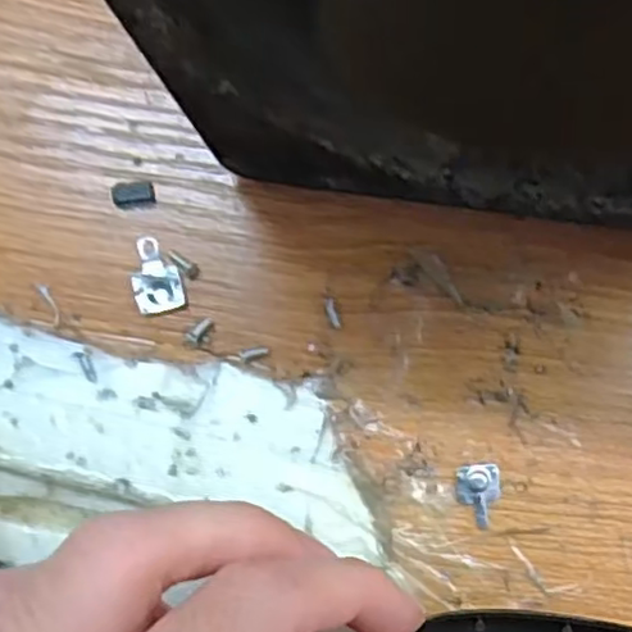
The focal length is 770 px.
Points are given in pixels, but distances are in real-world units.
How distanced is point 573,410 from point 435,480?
0.119 ft

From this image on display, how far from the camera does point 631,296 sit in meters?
0.17

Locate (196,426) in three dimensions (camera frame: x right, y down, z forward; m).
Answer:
(-0.026, 0.025, 0.178)

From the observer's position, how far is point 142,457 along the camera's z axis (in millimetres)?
178

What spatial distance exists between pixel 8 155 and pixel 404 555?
0.12 metres

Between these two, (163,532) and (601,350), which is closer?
(163,532)

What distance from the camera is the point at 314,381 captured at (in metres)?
0.18

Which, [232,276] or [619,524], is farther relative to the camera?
[232,276]

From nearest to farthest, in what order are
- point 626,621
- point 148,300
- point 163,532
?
point 163,532 < point 626,621 < point 148,300

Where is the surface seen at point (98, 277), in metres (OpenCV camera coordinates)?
(-0.046, -0.007, 0.188)

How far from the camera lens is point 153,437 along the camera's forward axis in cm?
17.8

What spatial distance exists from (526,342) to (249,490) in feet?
0.23

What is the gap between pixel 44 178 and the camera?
193mm

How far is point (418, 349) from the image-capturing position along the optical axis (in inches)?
6.98

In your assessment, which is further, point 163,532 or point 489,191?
point 489,191

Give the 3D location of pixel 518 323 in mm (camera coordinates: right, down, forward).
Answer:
(46, 1, 176)

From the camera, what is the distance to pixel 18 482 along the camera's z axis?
0.18 meters

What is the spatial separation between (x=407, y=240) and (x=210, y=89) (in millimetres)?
52

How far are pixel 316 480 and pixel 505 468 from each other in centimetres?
4.3

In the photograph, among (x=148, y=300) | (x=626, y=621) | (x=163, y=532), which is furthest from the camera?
(x=148, y=300)

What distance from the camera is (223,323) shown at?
184 mm

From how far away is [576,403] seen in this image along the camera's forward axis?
171 mm
